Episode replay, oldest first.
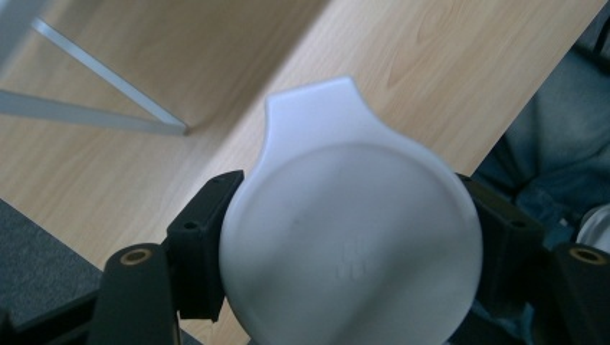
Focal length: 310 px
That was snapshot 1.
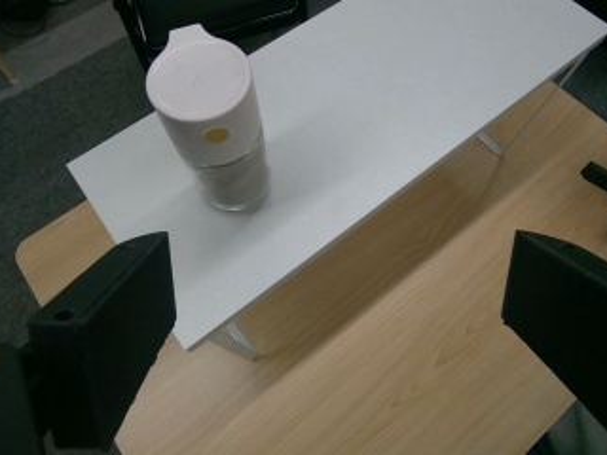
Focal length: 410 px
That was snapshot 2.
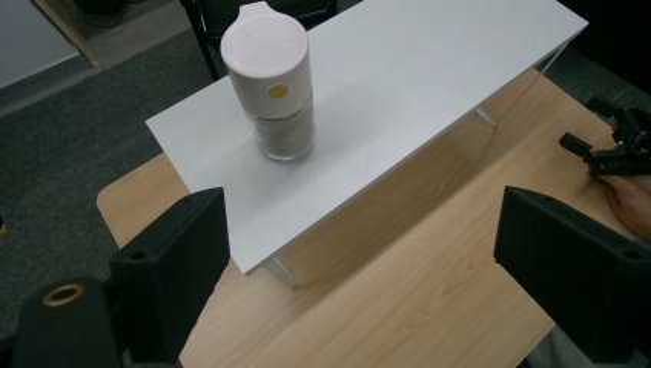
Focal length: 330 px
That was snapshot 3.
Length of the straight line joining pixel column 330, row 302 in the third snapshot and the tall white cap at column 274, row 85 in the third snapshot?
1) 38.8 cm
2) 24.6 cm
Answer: 1
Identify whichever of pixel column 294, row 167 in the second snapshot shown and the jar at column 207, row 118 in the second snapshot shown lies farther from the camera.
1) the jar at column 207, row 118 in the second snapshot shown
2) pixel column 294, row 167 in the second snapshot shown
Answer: 2
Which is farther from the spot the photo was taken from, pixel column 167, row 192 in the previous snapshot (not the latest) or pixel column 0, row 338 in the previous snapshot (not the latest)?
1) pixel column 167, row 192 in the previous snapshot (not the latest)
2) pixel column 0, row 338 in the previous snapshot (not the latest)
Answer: 2
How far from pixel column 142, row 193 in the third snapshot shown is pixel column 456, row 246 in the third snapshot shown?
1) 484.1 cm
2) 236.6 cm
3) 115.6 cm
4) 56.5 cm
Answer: 4
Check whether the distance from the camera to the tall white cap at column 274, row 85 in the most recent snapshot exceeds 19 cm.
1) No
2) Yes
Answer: 2
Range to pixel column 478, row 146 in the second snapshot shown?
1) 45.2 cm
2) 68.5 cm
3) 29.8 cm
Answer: 2
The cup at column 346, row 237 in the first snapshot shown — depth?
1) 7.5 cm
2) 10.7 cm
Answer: 1
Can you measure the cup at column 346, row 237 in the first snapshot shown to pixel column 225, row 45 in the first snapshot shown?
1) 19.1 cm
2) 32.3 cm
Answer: 2
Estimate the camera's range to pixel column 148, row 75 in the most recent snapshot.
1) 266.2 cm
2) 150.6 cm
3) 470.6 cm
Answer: 2
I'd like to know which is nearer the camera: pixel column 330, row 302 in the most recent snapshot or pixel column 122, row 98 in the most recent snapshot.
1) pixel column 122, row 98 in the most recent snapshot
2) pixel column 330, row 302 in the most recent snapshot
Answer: 2
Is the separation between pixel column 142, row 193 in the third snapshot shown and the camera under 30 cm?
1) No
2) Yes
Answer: 1
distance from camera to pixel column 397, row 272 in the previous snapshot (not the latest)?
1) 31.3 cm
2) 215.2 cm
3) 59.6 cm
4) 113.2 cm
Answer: 3
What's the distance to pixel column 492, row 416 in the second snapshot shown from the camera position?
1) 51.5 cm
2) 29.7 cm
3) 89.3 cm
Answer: 1
